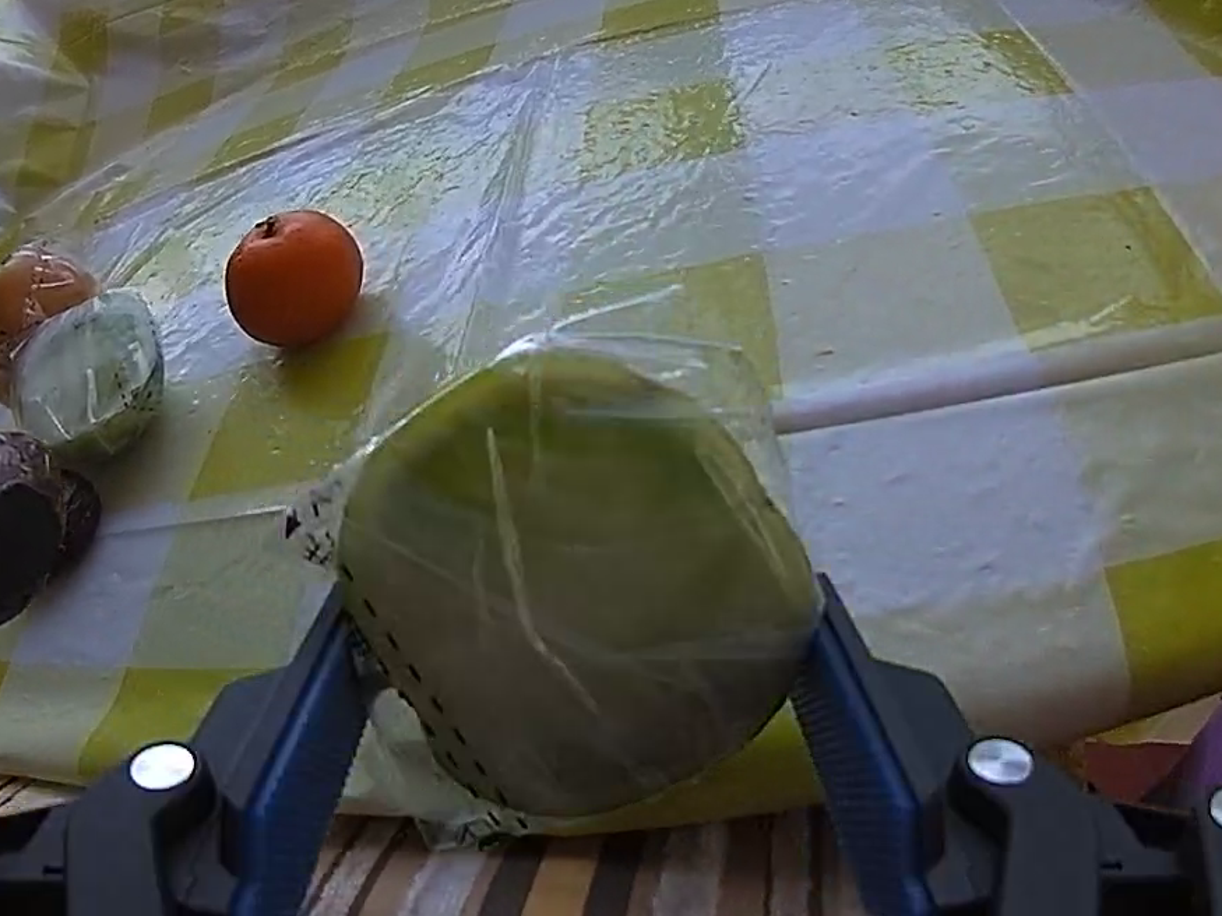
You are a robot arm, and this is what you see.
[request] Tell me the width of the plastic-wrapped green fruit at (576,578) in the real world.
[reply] Around 2.1 in.
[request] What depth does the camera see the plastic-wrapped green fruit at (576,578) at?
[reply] Around 4.0 in.
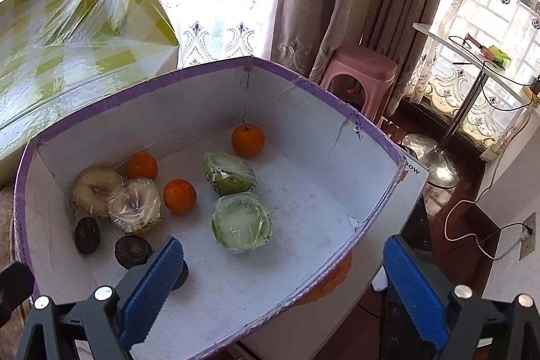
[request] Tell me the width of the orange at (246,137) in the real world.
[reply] Around 1.7 in.
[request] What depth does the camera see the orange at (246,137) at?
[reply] Around 12.9 in.
